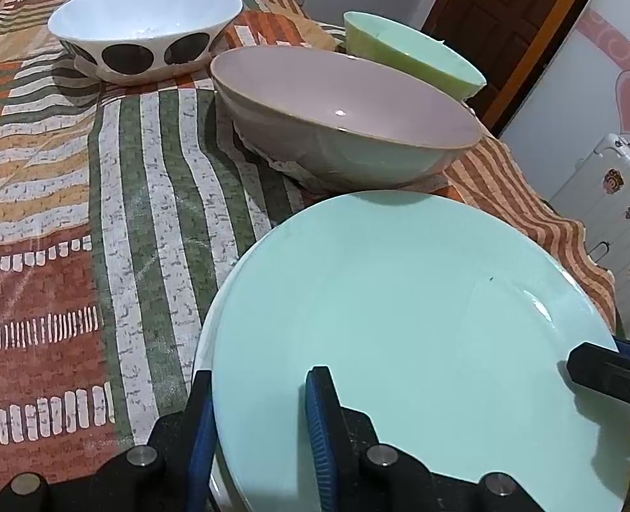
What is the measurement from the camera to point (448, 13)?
1.822 metres

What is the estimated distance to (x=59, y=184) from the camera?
167 mm

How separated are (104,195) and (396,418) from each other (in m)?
0.159

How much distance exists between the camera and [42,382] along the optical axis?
0.403ft

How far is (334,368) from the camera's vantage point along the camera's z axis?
13.4cm

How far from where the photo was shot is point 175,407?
13.2 cm

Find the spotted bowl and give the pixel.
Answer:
[145,34]

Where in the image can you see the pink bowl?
[343,123]

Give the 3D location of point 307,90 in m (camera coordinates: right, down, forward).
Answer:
(-0.003, -0.112, 0.252)

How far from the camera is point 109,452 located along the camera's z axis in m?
0.116

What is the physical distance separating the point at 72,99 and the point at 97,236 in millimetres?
138

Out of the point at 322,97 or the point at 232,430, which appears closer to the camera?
the point at 232,430

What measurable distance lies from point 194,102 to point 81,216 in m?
0.103

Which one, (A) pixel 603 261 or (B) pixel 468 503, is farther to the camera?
(A) pixel 603 261

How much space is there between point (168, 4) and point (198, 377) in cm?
31.5

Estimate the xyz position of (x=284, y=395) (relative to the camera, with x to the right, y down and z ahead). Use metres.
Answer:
(-0.009, 0.043, 0.115)

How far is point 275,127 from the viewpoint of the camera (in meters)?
0.165

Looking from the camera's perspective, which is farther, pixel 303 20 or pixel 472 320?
pixel 303 20

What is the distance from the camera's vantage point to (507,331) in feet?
0.549

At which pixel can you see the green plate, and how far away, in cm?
(420, 341), 15.3 cm
